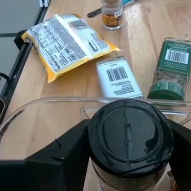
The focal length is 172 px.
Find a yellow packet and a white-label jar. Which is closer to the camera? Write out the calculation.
Yellow packet: pixel (65, 43), depth ≈ 26.4 cm
White-label jar: pixel (117, 78), depth ≈ 20.9 cm
Depths: 20.9 < 26.4
Closer to the camera: white-label jar
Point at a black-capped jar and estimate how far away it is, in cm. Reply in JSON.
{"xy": [128, 139], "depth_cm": 8.4}
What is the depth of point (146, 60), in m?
0.287
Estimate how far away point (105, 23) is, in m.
0.340
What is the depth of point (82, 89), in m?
0.256
